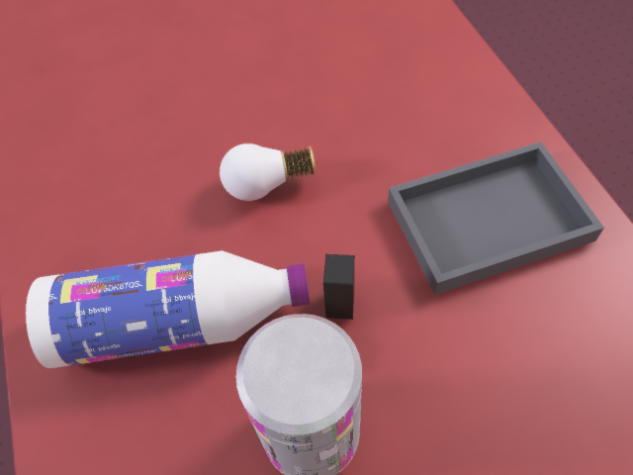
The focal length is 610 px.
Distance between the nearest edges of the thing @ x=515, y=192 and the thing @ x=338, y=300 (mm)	57 mm
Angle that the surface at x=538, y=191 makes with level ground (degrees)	0°
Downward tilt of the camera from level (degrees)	57°
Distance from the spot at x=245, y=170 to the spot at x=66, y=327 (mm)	179 mm
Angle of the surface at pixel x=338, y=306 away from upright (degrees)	0°
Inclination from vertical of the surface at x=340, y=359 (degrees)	90°
